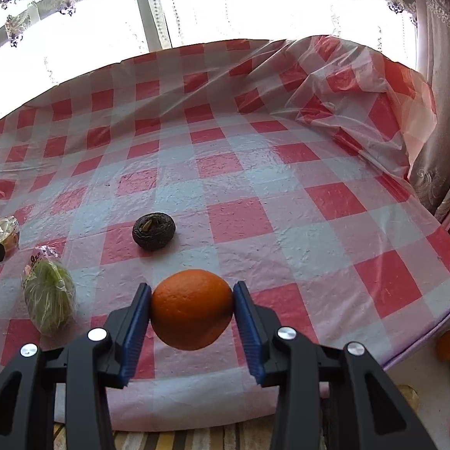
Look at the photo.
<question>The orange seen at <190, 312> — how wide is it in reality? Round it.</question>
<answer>My estimate is 4 cm.</answer>
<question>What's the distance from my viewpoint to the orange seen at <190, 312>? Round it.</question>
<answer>It's about 10 cm away.</answer>
